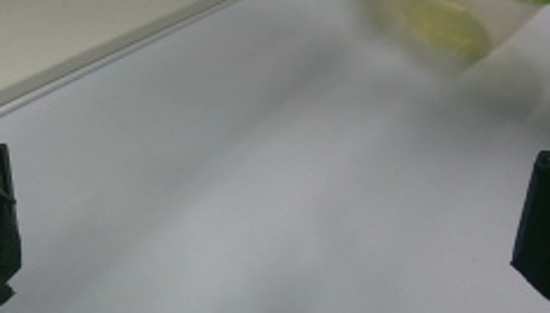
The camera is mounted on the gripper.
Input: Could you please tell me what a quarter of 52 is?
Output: It is 13.
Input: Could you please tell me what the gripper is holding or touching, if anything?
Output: Nothing that I can see.
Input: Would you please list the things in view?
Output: I can see two dark gripper jaws, a light-grey surface, a cream-coloured area with an edge, and a blurry yellow-green object.
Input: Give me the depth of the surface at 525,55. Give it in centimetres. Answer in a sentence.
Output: Measured from the camera, the surface at 525,55 is 41.3 cm away.
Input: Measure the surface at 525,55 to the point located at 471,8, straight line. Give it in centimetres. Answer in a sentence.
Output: The vector from the surface at 525,55 to the point located at 471,8 has a length of 8.6 cm.
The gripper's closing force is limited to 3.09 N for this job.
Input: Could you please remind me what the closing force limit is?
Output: The closing force limit is 3.09 N.
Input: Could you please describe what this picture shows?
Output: A gripper's two dark jaws are open over a plain light-grey surface, with a blurry yellow-green object near the top right and a cream-coloured area at the top left.
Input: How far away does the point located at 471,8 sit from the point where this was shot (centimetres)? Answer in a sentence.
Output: Relative to the camera, the point located at 471,8 sits at a depth of 35.7 cm.
